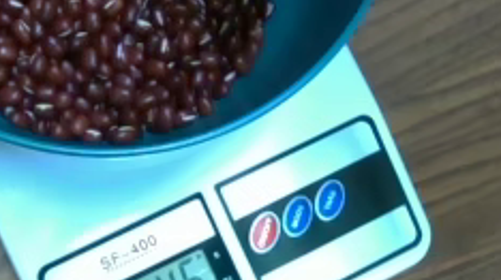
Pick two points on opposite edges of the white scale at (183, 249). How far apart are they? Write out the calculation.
True size ≈ 15.1 cm
Opposite edges: (20, 276), (378, 111)
Size in the image = √((378 − 20)² + (276 − 111)²) = 394 px
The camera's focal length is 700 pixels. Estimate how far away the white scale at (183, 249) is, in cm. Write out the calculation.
Depth = focal length × true size / size in the image = 700 × 15.1 / 394 = 26.8 cm
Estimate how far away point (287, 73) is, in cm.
20.8
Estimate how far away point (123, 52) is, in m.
0.22
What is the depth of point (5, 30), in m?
0.23
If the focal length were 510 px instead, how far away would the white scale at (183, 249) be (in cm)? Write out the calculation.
Depth = focal length × true size / size in the image = 510 × 15.1 / 394 = 19.5 cm
